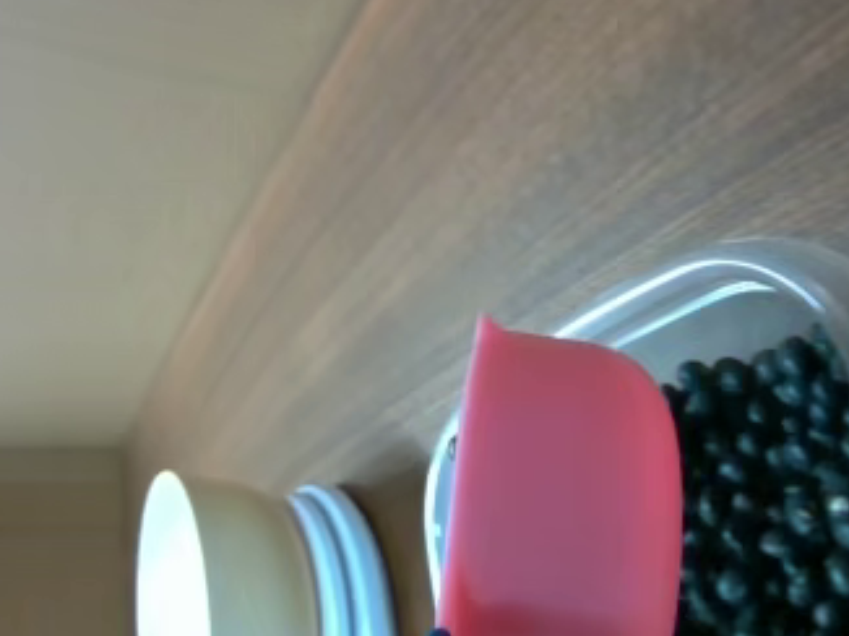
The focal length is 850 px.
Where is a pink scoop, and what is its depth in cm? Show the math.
Pixel: (563, 546)
Edges: (448, 526), (678, 552)
Size in pixels = √((678 - 448)² + (552 - 526)²) = 231 px
Real size ≈ 3.7 cm
Distance from the camera = focal length × real size / size in pixels = 850 × 3.7 / 231 = 13.6 cm
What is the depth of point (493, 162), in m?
0.366
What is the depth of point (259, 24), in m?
0.501
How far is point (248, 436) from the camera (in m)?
0.675
